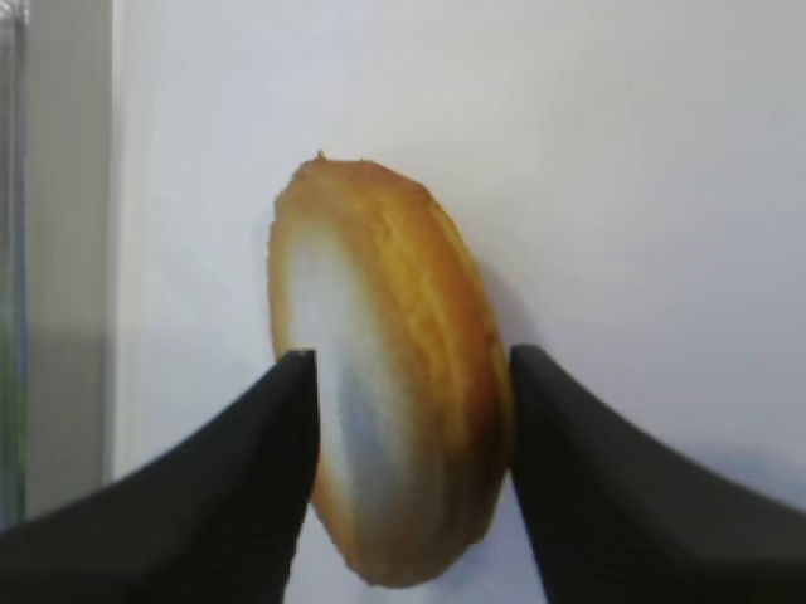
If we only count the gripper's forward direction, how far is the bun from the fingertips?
1.5 centimeters.
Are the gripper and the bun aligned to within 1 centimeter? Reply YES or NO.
NO.
